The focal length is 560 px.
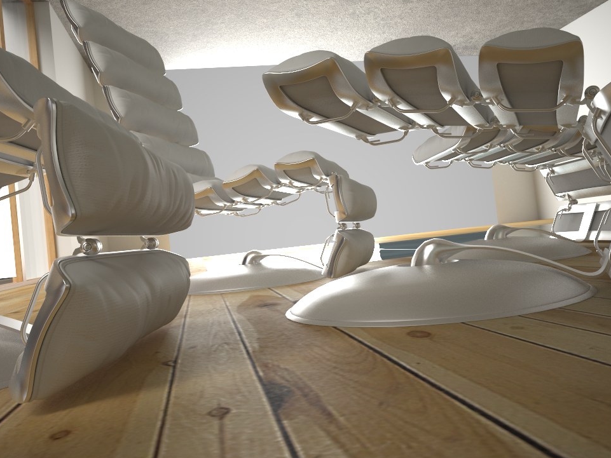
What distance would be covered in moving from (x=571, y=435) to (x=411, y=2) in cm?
610

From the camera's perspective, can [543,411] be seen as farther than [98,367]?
No

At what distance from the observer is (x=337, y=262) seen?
156cm

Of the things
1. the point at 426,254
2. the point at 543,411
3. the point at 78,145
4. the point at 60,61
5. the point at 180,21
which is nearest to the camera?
the point at 543,411

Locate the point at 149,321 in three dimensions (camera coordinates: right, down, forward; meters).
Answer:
(-0.21, 0.12, 0.76)

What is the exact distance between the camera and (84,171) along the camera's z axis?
547mm

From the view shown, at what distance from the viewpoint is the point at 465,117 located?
1.04 metres

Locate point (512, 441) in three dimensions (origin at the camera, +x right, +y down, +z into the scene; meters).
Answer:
(0.13, 0.13, 0.36)

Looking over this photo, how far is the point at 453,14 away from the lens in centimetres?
631

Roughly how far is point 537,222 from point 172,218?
20.2 feet

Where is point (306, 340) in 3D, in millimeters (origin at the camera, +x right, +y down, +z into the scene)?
(1, 151, 767)

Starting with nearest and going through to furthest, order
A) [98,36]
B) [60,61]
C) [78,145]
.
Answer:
1. [78,145]
2. [98,36]
3. [60,61]

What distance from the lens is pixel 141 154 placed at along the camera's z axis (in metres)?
0.67

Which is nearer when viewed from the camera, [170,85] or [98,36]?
[98,36]

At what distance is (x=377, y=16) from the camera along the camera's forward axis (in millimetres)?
6133

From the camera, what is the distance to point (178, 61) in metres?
6.96

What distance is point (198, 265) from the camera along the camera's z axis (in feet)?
13.7

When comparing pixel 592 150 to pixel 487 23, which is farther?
pixel 487 23

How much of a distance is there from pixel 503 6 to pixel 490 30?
2.64ft

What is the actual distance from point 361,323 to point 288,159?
33.4 inches

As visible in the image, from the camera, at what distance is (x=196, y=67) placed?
285 inches

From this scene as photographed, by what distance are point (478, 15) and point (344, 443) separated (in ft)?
22.6

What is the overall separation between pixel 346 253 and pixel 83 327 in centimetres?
107
